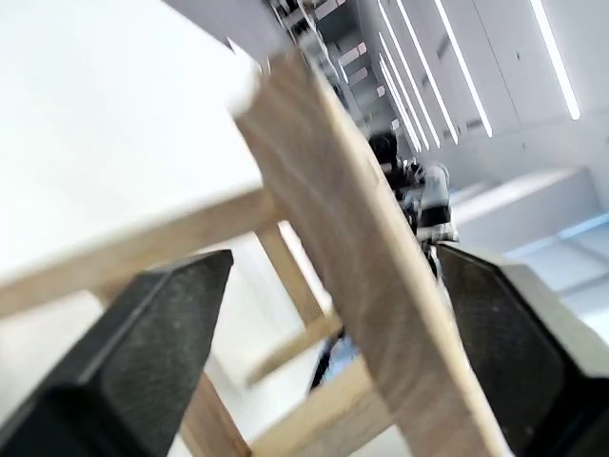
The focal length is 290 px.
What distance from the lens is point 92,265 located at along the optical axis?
135 millimetres

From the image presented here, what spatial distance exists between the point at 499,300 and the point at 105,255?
6.14 inches

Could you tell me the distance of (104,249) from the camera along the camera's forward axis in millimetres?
134

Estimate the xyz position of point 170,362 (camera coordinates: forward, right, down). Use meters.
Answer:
(0.063, -0.032, 0.026)

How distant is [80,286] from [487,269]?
16.8 cm

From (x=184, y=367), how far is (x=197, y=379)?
0.011 m

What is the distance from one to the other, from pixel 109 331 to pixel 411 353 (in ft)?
0.223

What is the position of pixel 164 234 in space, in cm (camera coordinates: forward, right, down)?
(13.3, -7.0, -0.4)

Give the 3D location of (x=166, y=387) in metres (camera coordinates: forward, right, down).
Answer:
(0.061, -0.032, 0.030)

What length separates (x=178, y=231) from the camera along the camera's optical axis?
13.2 centimetres

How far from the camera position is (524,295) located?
6.1 cm

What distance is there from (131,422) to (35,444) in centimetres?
1.4

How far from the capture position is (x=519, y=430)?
6.2 cm

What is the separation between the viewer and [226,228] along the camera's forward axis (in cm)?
13.1

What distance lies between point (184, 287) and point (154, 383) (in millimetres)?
21

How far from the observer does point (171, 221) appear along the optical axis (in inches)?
5.18

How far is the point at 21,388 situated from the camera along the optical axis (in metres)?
0.187

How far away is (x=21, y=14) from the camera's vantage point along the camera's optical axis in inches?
11.07
